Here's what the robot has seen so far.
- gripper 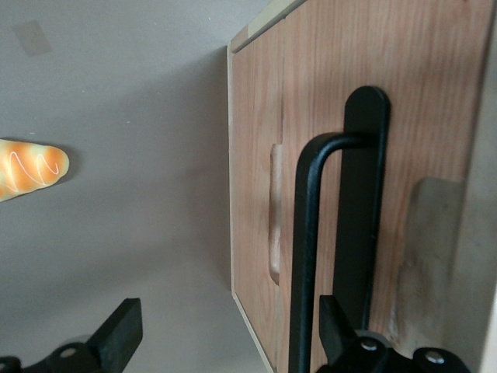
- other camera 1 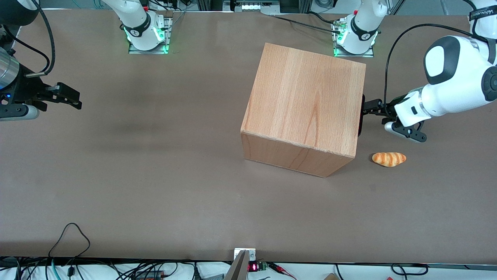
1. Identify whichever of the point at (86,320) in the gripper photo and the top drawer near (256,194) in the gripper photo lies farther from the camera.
point at (86,320) in the gripper photo
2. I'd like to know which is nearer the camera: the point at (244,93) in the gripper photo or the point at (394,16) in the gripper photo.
point at (394,16) in the gripper photo
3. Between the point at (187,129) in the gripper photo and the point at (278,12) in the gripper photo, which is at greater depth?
point at (187,129) in the gripper photo
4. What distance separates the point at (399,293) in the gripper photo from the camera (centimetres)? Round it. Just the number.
14
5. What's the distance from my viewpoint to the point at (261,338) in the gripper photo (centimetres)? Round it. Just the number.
31
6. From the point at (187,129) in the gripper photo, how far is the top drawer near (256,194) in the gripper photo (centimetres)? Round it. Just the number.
13
